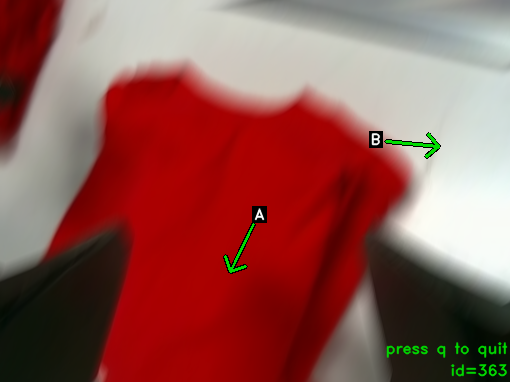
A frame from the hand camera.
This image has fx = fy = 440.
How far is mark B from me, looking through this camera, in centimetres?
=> 24.6
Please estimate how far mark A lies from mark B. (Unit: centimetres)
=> 14.1
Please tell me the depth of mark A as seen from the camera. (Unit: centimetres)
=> 26.4
